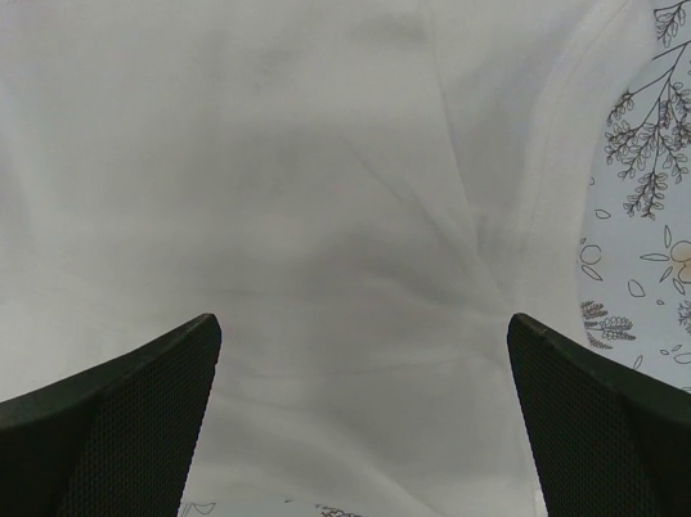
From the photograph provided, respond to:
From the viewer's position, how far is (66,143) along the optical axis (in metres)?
0.183

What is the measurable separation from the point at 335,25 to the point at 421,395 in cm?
14.3

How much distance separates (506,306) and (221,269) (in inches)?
4.34

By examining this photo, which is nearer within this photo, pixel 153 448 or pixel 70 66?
pixel 153 448

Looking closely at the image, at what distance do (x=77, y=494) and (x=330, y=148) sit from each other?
0.438ft

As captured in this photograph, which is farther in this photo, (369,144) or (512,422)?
(512,422)

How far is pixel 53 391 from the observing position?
0.298 ft

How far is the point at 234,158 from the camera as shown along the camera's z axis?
0.602 ft

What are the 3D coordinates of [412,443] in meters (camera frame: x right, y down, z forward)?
(0.028, 0.076, 0.207)

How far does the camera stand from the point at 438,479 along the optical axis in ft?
0.690

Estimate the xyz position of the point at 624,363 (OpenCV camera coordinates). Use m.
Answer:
(0.114, 0.043, 0.200)

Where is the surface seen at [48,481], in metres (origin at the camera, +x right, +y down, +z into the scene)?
(-0.042, 0.031, 0.072)

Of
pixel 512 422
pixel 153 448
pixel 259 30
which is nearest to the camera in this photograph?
pixel 153 448

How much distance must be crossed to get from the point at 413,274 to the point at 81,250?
4.89 inches

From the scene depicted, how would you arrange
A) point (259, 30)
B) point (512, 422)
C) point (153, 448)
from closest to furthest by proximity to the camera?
point (153, 448) → point (259, 30) → point (512, 422)

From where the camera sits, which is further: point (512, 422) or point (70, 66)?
point (512, 422)

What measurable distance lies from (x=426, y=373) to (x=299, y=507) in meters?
0.080

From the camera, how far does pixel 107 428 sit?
0.087m

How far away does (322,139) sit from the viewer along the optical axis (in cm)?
18.2

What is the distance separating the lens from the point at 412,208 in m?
0.187

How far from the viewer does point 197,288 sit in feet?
0.635

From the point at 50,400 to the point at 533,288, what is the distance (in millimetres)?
163

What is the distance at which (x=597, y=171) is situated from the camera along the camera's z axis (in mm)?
184
